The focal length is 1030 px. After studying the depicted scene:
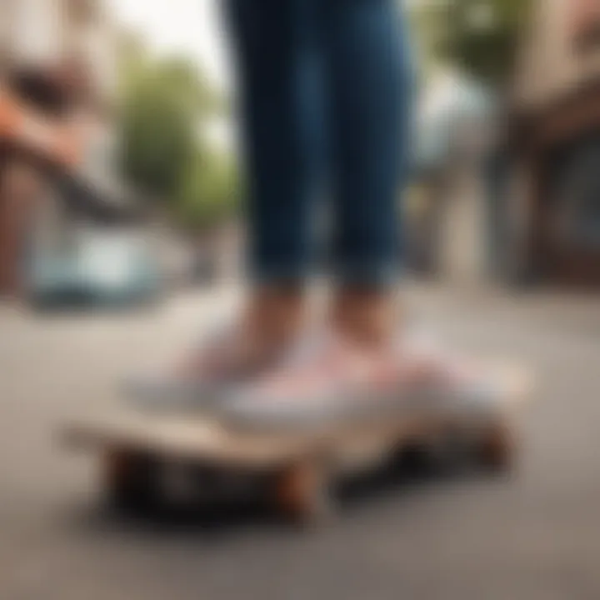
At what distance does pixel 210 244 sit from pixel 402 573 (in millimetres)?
266

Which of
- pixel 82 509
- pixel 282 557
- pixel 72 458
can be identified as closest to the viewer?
pixel 282 557

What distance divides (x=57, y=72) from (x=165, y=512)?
27 cm

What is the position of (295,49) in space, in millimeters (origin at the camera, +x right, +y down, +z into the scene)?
(-3, -146, 600)

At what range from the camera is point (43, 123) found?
0.63m

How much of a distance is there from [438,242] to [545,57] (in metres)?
0.21

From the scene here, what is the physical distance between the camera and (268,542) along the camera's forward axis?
515 mm

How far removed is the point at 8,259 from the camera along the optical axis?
69 cm

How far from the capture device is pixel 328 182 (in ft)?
2.10

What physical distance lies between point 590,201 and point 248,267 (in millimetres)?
563

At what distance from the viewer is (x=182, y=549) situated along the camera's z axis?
1.65 ft

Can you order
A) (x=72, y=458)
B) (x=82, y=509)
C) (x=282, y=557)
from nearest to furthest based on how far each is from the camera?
(x=282, y=557) < (x=82, y=509) < (x=72, y=458)

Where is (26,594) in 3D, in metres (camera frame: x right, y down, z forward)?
(-0.11, 0.12, 0.43)

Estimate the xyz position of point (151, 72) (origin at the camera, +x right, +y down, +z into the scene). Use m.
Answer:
(-0.09, -0.14, 0.63)

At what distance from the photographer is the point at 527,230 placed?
0.94 m

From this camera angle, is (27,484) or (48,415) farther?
(48,415)

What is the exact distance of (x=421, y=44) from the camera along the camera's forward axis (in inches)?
28.0

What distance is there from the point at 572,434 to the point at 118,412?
333 mm

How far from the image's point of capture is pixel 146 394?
0.61 meters

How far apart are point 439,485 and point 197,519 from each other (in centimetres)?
16

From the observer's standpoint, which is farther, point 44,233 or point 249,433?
point 44,233

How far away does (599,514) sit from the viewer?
1.82ft
